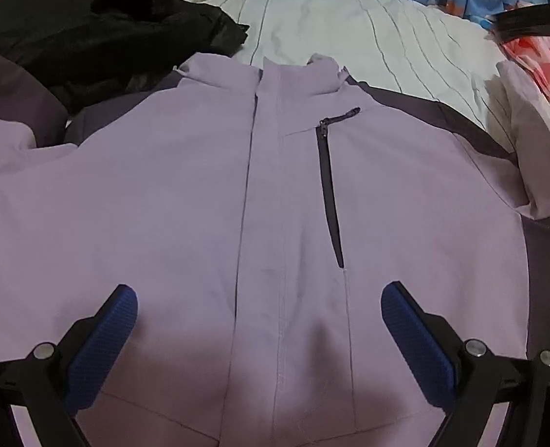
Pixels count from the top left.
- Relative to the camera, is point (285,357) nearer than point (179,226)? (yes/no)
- Yes
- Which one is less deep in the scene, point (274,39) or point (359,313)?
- Point (359,313)
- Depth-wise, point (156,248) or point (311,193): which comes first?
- Point (156,248)
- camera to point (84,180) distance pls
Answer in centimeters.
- 20.8 cm
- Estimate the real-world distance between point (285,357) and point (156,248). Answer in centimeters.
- 10.7 cm
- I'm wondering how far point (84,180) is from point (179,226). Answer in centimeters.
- 9.8 cm
